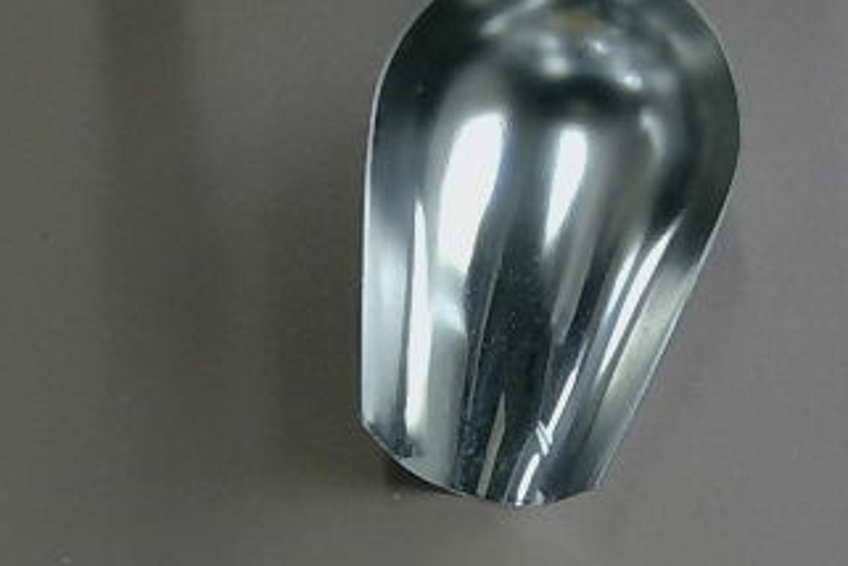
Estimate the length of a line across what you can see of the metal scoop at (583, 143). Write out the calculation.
True span ≈ 9.6 cm
Endpoints: (367, 137), (737, 148)
Apparent span = √((737 - 367)² + (148 - 137)²) = 370 px
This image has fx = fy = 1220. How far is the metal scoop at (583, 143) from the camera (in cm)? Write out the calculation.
Distance = focal length · true span / apparent span = 1220 · 9.6 / 370 = 31.7 cm
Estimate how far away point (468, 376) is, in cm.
33.5
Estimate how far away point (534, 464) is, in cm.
33.3
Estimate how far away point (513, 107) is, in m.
0.33
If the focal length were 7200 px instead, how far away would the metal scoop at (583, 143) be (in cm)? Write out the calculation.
Distance = focal length · true span / apparent span = 7200 · 9.6 / 370 = 186.8 cm
